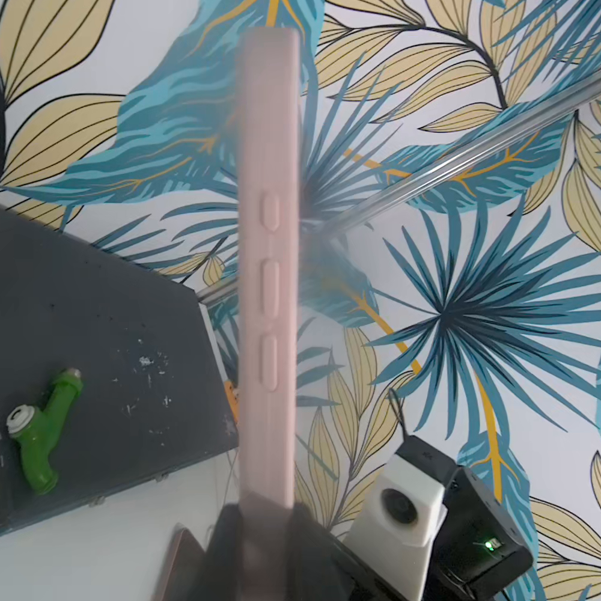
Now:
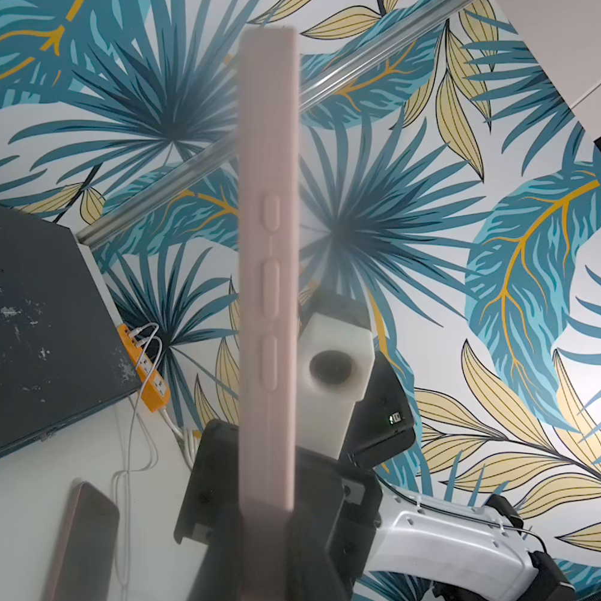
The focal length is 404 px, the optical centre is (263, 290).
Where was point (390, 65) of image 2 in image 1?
[510, 154]
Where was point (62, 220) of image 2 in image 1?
[187, 282]
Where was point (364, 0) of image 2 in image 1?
[485, 98]
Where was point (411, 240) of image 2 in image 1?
[531, 331]
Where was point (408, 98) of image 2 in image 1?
[530, 185]
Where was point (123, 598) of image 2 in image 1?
out of view
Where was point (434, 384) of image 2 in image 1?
[554, 497]
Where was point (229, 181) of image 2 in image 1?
[337, 257]
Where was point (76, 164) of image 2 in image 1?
[207, 237]
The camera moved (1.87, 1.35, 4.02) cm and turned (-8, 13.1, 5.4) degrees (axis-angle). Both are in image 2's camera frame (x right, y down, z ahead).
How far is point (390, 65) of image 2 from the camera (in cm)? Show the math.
Same point in image 1: (510, 154)
Lens distortion: small, but non-square pixels can throw off triangulation
Estimated depth ~ 80.4 cm
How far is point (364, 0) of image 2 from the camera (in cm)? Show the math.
Same point in image 1: (485, 98)
Lens distortion: small, but non-square pixels can throw off triangulation
Estimated depth ~ 68.1 cm
